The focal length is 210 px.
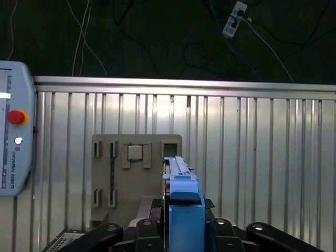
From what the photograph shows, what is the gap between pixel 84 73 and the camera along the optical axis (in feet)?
4.32

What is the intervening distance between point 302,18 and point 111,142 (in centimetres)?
156.4

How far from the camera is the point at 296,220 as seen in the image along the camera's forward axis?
495 millimetres

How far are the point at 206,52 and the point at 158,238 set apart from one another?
137.3 centimetres

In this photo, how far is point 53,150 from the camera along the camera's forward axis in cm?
48.6

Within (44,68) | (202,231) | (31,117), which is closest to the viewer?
(202,231)

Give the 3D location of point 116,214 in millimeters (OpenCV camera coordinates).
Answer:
(-116, 198, 476)

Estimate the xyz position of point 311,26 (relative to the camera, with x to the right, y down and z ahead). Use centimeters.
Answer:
(96.1, -67.2, 136.7)

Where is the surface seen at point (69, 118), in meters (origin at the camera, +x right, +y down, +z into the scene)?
(-0.231, -0.023, 0.490)

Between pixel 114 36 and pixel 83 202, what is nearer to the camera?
pixel 83 202

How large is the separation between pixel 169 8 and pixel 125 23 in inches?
11.64

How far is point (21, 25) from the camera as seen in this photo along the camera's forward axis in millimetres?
1326

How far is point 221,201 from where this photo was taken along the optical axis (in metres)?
0.49

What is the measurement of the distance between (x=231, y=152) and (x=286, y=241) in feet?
1.35

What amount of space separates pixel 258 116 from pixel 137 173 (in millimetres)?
318

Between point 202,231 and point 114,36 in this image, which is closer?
point 202,231

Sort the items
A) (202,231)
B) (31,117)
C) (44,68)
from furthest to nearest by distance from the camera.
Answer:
(44,68), (31,117), (202,231)

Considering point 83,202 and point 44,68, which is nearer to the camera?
point 83,202

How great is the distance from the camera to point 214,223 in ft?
0.36

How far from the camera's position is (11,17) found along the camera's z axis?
52.27 inches

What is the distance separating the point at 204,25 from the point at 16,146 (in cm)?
126.2

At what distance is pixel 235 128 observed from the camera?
498 millimetres

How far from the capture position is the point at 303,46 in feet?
4.47
